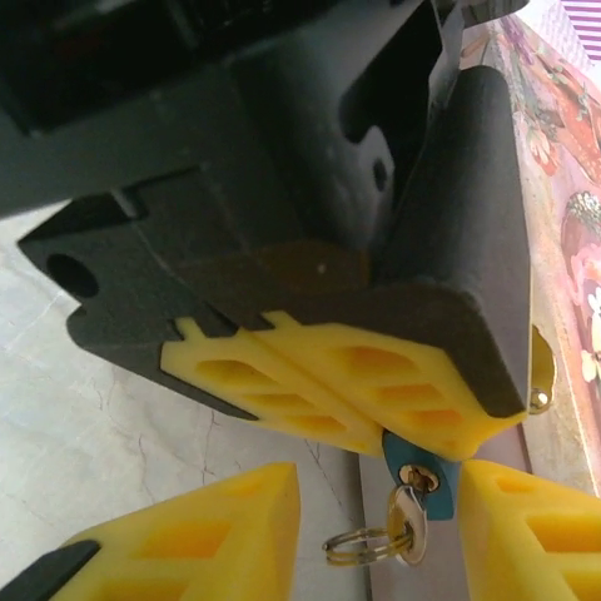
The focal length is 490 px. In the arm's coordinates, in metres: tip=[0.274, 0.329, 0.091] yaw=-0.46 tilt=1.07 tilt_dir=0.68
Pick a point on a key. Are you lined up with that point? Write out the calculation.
Key: at (406, 511)
Spot straight below the gripper: (378, 487)
Gap right in the picture ≈ 0.005 m
Gap up in the picture ≈ -0.004 m
Picture right, in the arm's axes = (cos(yaw), sin(yaw)) = (cos(-0.46), sin(-0.46)) = (0.896, -0.444)
Picture up, in the arm's axes = (-sin(yaw), cos(yaw)) = (0.444, 0.896)
Move = gap right · picture right + gap up · picture up = 0.005 · (0.896, -0.444) + (-0.004) · (0.444, 0.896) = (0.003, -0.006) m
New position = tip + move = (0.274, 0.329) + (0.003, -0.006) = (0.277, 0.323) m
Length of the move = √(0.003² + (-0.006)²) = 0.007 m
Lined up (within 0.02 m)? 0.007 < 0.02, so yes
